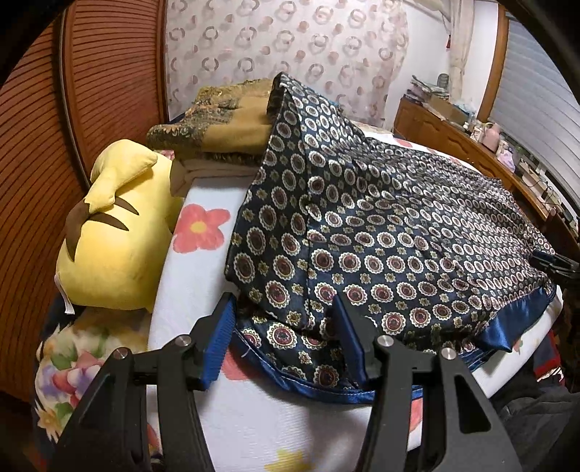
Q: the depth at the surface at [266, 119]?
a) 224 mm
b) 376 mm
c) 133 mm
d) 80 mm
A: a)
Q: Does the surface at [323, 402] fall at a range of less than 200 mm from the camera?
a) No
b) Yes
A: b)
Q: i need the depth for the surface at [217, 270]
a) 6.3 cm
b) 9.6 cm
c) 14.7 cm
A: c)
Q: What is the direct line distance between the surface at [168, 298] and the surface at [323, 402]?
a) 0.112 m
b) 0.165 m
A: a)
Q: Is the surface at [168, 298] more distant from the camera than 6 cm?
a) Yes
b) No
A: a)
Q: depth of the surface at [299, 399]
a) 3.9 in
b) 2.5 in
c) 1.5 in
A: a)
